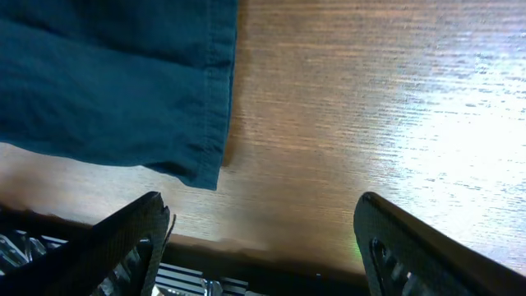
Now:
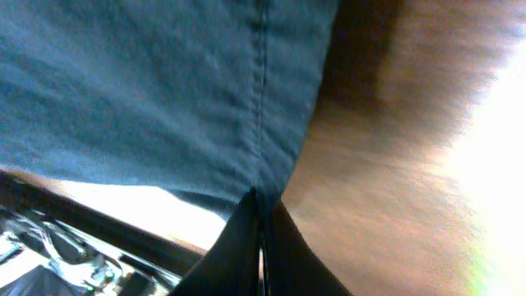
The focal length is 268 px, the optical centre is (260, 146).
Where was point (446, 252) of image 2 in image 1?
[299, 187]
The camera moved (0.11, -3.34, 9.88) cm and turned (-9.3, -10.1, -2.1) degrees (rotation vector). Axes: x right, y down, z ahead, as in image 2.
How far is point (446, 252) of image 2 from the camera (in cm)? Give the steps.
In image 1: (299, 187)
Lens distortion: small
With the camera's turn undone = (299, 187) rotated by (9.3, 10.1, 2.1) degrees = (348, 146)
Parallax in y = 146 - 252 = -106 px
Pixels from centre = 146 - 146 = 0 px
Depth = (focal length * move down - pixels from centre * move ahead) / parallax = (268 * (-3.34) - 0 * 9.88) / (-106) = (-895.12 - 0) / (-106) = -895.12 / (-106) = 8.4 cm
